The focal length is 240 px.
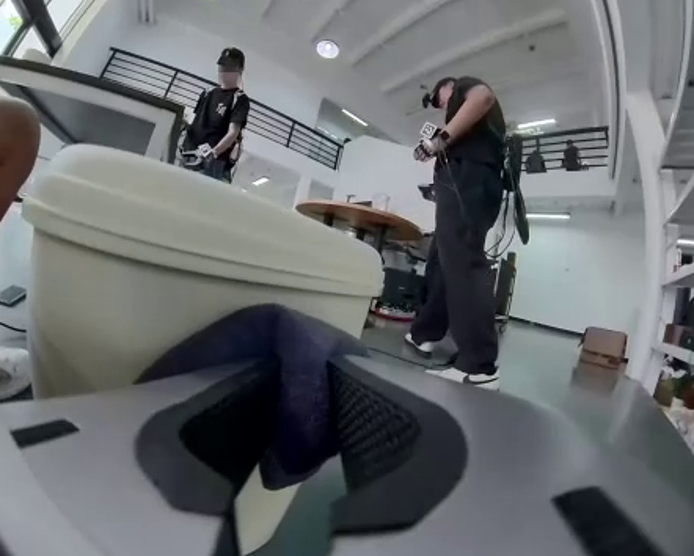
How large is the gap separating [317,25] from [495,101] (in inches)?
238.00

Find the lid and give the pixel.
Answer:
(189,214)

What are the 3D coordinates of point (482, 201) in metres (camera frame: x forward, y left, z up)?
(0.961, -0.604, 0.311)

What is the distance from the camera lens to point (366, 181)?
4.942m

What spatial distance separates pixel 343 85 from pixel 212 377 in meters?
7.637

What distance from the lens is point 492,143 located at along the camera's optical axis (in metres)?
0.933

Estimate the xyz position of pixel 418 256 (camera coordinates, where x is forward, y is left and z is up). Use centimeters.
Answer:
(230.1, -69.5, 19.5)

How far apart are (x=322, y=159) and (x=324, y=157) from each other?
0.215 feet

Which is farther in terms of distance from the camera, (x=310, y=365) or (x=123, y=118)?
(x=123, y=118)

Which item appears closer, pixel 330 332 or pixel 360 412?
pixel 360 412

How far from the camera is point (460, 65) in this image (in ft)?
14.288

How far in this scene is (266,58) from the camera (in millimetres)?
4105

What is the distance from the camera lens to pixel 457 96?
96.7 cm

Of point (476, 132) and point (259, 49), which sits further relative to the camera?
point (259, 49)

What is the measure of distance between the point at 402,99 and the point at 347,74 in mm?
1935

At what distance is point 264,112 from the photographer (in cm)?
453.4

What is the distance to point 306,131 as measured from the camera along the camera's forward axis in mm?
5296

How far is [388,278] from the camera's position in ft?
7.344
